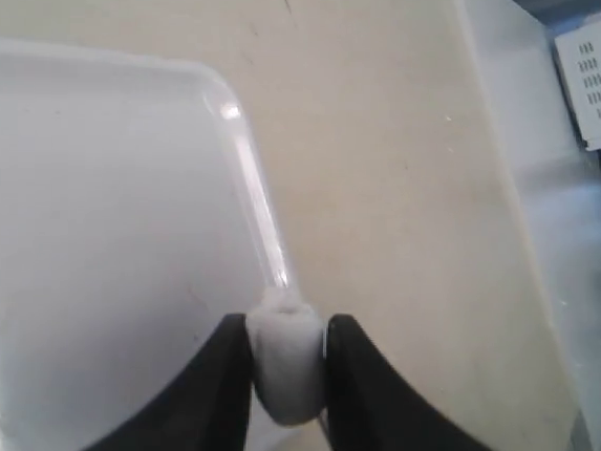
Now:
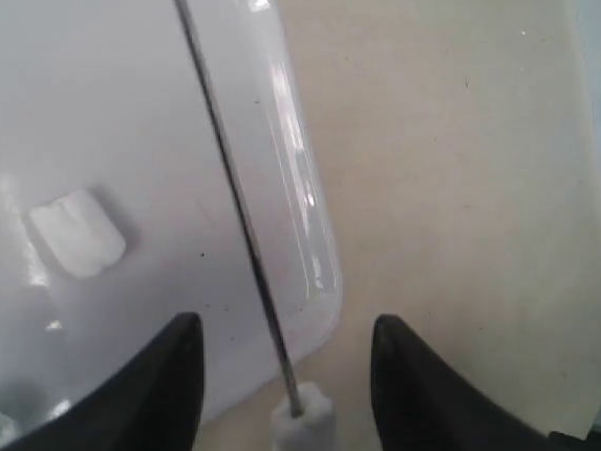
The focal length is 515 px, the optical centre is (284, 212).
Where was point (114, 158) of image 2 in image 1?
[116, 253]
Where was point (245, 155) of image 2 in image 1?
[226, 242]
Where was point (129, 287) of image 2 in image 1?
[132, 371]
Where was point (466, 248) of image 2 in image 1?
[421, 313]
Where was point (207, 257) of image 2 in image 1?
[198, 337]
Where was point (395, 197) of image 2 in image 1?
[356, 271]
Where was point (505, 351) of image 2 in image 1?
[466, 411]
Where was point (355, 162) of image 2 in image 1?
[318, 241]
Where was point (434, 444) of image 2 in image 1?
on the gripper
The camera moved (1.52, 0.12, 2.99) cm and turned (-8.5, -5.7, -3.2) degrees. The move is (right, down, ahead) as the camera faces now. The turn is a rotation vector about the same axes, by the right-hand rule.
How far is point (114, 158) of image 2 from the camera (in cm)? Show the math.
Same point in image 1: (116, 253)
Lens distortion: small
Corrected for the turn = (116, 253) rotated by (8.5, 5.7, 3.2) degrees = (171, 169)
Parallax in x = 171 − 114 = 57 px
Pixels from centre = 171 − 284 = -113 px
Depth = (focal length × move right − pixels from centre × move ahead) / parallax = (515 × 1.52 − (-113) × 2.99) / 57 = (782.8 − (-337.87)) / 57 = 1120.67 / 57 = 19.7 cm
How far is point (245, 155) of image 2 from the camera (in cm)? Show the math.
Same point in image 1: (226, 242)
Lens distortion: small
Corrected for the turn = (226, 242) rotated by (8.5, 5.7, 3.2) degrees = (278, 164)
Parallax in x = 278 − 245 = 33 px
Pixels from centre = 278 − 284 = -6 px
Depth = (focal length × move right − pixels from centre × move ahead) / parallax = (515 × 1.52 − (-6) × 2.99) / 33 = (782.8 − (-17.94)) / 33 = 800.74 / 33 = 24.3 cm
